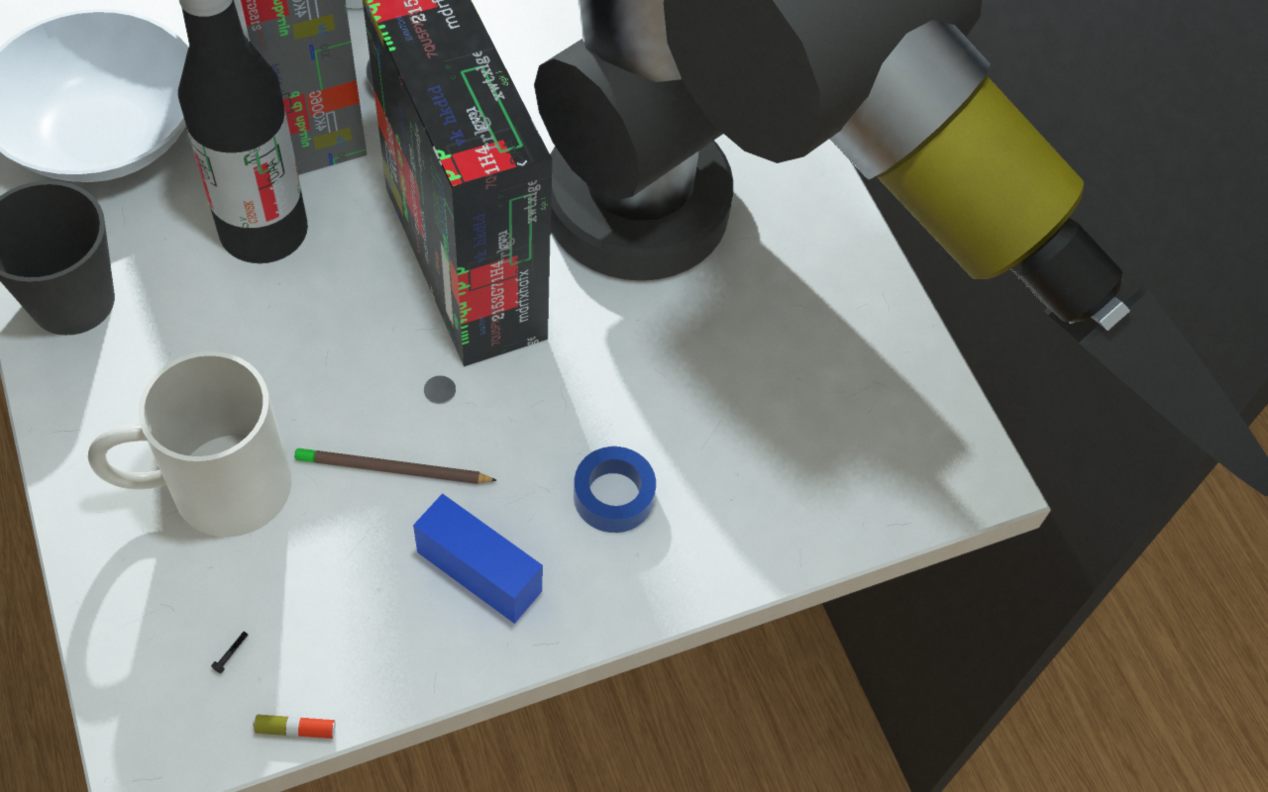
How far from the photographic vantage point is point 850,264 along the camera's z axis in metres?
1.042

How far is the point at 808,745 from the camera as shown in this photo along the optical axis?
1.666 metres

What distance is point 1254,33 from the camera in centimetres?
79.6

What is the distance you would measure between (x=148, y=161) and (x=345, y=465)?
0.258 m

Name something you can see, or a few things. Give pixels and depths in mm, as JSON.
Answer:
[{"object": "coin", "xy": [440, 389], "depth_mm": 969}, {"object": "mug", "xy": [203, 424], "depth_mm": 919}]

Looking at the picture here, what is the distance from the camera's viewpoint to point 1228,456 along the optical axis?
690 mm

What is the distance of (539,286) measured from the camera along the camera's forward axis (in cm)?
93.7

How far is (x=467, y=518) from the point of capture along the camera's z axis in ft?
2.900

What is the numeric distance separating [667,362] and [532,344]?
0.293 feet

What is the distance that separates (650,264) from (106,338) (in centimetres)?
35.6

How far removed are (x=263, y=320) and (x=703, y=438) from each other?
11.76 inches

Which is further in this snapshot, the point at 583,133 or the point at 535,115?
the point at 535,115

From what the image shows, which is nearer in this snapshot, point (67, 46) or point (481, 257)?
point (481, 257)

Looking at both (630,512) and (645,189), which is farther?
(645,189)

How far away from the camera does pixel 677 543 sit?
36.48 inches

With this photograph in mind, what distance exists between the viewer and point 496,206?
851 millimetres

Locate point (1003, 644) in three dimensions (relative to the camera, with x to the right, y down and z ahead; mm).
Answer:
(321, 216, 1311)

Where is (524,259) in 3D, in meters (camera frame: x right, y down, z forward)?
(-0.066, -0.082, 0.906)
